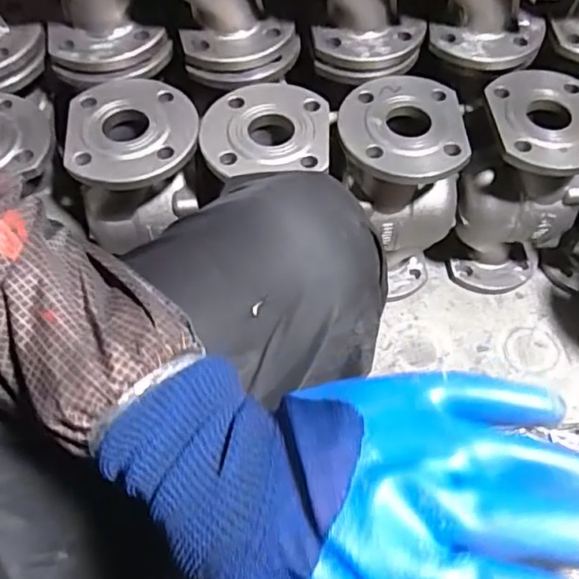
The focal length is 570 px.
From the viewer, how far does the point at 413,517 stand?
18.5cm

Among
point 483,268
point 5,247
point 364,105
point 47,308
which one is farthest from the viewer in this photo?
point 483,268

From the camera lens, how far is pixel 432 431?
20.8 cm

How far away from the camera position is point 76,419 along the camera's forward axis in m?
0.23

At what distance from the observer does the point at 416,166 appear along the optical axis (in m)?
0.63

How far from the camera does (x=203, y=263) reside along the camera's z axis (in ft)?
1.04

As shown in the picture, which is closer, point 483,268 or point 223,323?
point 223,323

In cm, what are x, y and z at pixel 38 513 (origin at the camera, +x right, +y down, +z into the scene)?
(-14.4, 12.9, 33.2)

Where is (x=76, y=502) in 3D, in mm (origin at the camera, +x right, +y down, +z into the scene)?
(-123, 124, 334)

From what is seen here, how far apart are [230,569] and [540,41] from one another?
71.5 cm

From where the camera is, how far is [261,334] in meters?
0.31

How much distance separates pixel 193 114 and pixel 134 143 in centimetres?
8.0

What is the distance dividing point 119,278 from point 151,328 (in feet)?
0.14

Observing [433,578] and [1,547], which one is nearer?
[433,578]

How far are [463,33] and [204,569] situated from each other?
681 mm

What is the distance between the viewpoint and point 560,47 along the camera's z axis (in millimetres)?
691

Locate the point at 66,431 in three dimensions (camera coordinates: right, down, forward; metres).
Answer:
(-0.092, 0.059, 0.240)

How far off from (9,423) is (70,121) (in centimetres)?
45.0

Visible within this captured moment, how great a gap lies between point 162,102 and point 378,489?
23.51 inches

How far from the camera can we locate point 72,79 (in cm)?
71.2

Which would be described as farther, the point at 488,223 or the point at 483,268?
the point at 483,268

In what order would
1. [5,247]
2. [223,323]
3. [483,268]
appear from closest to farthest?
[5,247]
[223,323]
[483,268]

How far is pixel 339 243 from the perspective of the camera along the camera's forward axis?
0.31m
